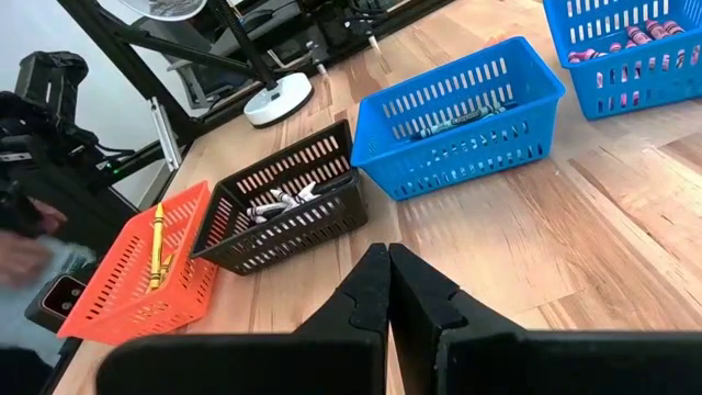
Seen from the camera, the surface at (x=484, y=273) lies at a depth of 223 millimetres.
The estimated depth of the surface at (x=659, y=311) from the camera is 168 millimetres.
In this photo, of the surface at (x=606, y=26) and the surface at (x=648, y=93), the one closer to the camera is the surface at (x=648, y=93).
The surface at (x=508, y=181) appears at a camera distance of 269 millimetres.
